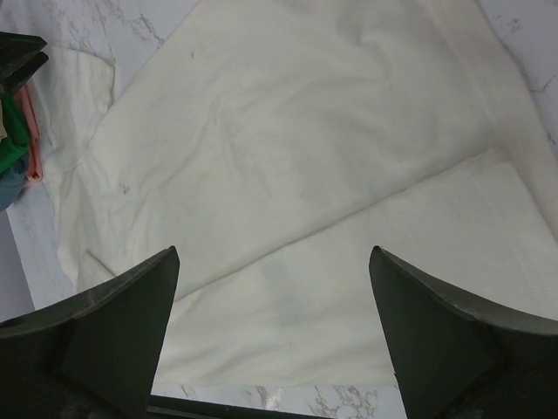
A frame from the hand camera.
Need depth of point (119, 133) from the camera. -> 429 mm
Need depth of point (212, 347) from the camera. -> 389 mm
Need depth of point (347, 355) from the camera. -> 281 mm
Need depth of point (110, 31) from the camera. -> 410 mm
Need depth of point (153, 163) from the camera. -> 396 mm
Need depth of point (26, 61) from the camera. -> 470 mm
